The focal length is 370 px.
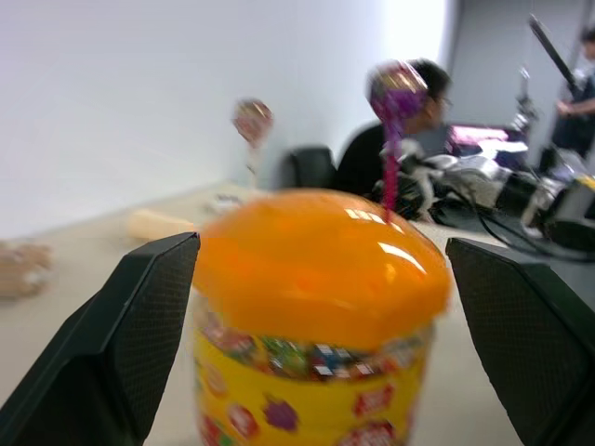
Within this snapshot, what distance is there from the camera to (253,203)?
0.204m

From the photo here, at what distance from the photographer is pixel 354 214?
0.176 metres

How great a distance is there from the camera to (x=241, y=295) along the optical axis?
5.63 inches

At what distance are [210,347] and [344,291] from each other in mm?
65

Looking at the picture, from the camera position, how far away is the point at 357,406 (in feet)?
0.488

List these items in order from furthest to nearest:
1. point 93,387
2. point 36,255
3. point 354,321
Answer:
point 36,255 > point 354,321 > point 93,387

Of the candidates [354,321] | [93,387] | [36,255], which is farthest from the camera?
[36,255]

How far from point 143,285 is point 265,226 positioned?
4.14 inches

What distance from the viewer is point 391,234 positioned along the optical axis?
16.6 centimetres

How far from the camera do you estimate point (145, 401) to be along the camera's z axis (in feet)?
0.224

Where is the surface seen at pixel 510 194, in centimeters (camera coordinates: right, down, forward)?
(25.9, -3.6, 44.0)

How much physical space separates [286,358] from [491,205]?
40.8 centimetres

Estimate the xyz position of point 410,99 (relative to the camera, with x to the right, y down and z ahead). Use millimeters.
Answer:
(44, -49, 142)

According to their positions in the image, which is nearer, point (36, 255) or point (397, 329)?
point (397, 329)

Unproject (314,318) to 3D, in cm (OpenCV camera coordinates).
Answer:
(0.7, 3.5, 13.6)

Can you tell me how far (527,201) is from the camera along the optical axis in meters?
0.427

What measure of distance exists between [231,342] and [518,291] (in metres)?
0.111

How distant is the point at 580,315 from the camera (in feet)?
0.201

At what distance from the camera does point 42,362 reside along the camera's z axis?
5.6 centimetres

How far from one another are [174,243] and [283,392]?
0.088 m

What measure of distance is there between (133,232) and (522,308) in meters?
0.599

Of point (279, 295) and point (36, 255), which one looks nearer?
point (279, 295)

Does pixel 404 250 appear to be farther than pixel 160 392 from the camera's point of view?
Yes
